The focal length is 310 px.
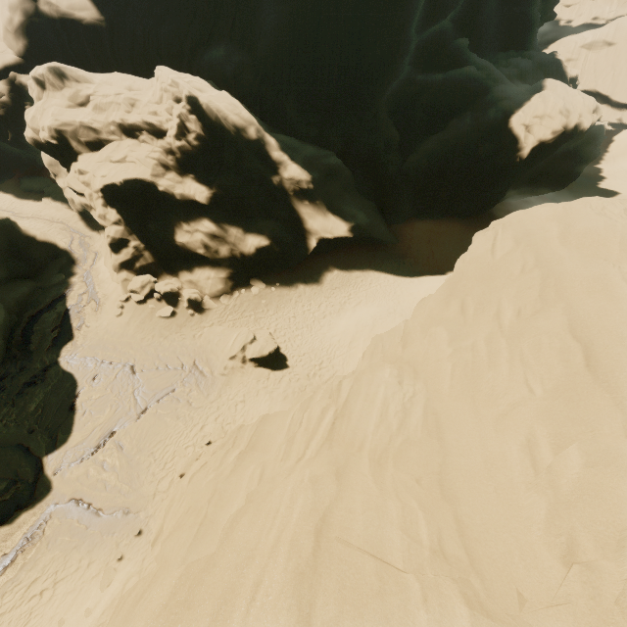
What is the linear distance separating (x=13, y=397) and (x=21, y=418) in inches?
53.7

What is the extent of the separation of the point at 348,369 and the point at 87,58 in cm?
3332

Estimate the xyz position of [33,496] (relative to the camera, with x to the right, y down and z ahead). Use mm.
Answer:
(-11069, 7231, 12406)

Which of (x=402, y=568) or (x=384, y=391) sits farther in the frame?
(x=384, y=391)

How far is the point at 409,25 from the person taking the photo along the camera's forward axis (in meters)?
26.3

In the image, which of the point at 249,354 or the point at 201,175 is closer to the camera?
the point at 249,354

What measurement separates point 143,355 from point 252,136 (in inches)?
670

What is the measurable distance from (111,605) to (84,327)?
14361mm

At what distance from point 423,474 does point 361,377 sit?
146 inches

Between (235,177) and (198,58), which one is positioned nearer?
(235,177)

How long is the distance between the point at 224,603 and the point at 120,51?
36684mm

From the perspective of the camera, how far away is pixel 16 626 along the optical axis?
9844mm

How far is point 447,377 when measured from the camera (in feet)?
33.3

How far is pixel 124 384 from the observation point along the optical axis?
54.0 ft

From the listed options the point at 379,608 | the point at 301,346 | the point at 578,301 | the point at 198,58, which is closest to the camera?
the point at 379,608

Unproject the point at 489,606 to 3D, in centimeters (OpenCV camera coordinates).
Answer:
(228, 381, 407)

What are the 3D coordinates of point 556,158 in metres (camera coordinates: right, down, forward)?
(22.40, -14.29, 28.84)

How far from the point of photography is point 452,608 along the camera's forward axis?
3.79 meters

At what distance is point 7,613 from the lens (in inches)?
395

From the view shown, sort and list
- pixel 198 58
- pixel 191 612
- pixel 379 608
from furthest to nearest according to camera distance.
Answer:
pixel 198 58, pixel 191 612, pixel 379 608

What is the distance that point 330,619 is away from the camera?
3633 mm

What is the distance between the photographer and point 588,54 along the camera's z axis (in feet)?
171

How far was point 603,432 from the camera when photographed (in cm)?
645
